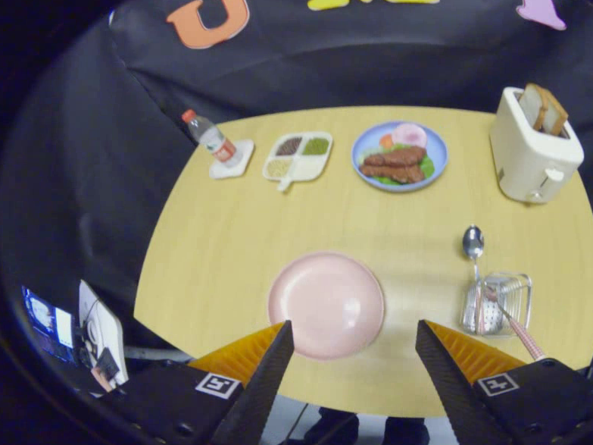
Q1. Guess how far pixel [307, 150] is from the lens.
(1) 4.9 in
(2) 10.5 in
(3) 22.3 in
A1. (3)

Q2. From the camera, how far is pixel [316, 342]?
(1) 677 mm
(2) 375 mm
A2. (2)

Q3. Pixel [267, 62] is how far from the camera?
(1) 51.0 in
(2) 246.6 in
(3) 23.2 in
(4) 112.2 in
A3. (3)

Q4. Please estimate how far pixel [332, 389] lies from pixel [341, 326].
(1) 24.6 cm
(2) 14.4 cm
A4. (2)

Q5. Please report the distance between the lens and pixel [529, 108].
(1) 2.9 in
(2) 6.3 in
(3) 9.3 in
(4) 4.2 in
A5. (3)

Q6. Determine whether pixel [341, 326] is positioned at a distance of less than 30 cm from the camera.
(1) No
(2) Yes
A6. (1)

